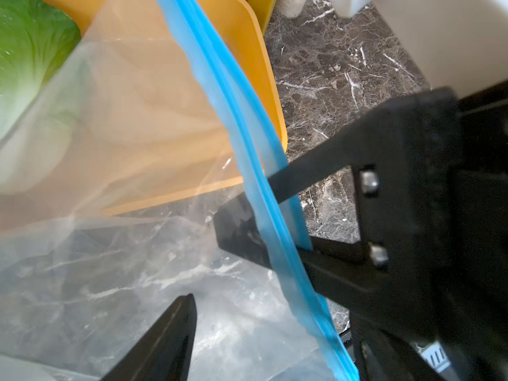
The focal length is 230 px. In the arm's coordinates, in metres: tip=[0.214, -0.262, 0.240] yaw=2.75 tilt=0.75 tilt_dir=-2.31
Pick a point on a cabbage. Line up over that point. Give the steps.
Cabbage: at (13, 37)
Where the gripper would land: (219, 258)
Gap right in the picture ≈ -0.201 m
Gap up in the picture ≈ 0.193 m
Picture right, in the arm's axes = (cos(yaw), sin(yaw)) = (cos(2.75), sin(2.75)) = (-0.924, 0.382)
Picture up, in the arm's axes = (-sin(yaw), cos(yaw)) = (-0.382, -0.924)
Move = gap right × picture right + gap up × picture up = -0.201 × (-0.924, 0.382) + 0.193 × (-0.382, -0.924) = (0.112, -0.255) m
New position = tip + move = (0.214, -0.262) + (0.112, -0.255) = (0.326, -0.517) m
Length of the move = √(0.112² + (-0.255)²) = 0.279 m
Already lined up (within 0.02 m)? 0.279 ≥ 0.02, so no
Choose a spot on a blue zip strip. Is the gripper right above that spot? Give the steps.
Blue zip strip: at (234, 99)
Where the gripper would land: (219, 258)
Gap right in the picture ≈ -0.022 m, ignoring height (the point only appears right of the landing spot because of the viewpoint)
Gap up in the picture ≈ 0.071 m
Picture right, in the arm's axes = (cos(yaw), sin(yaw)) = (cos(2.75), sin(2.75)) = (-0.924, 0.382)
Picture up, in the arm's axes = (-sin(yaw), cos(yaw)) = (-0.382, -0.924)
Move = gap right × picture right + gap up × picture up = -0.022 × (-0.924, 0.382) + 0.071 × (-0.382, -0.924) = (-0.007, -0.074) m
New position = tip + move = (0.214, -0.262) + (-0.007, -0.074) = (0.207, -0.336) m
Length of the move = √((-0.007)² + (-0.074)²) = 0.074 m
Lined up (within 0.02 m)? 0.074 ≥ 0.02, so no
